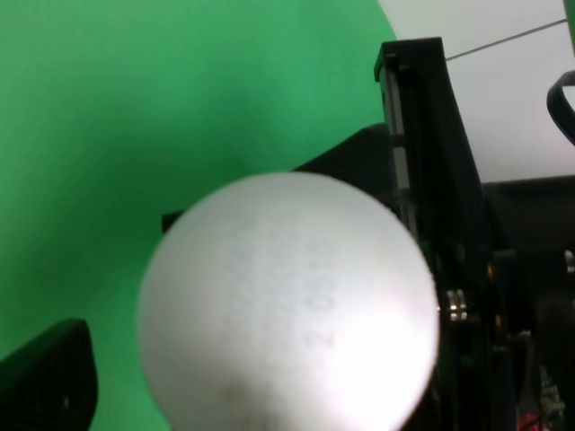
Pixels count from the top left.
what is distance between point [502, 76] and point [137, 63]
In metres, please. Approximately 0.409 meters.
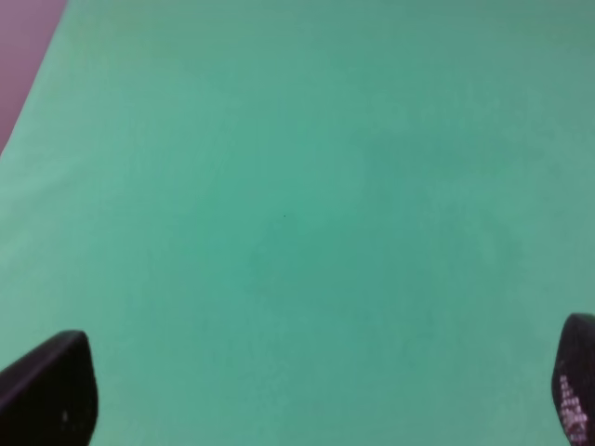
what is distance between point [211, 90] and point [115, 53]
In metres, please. Approximately 0.087 meters.
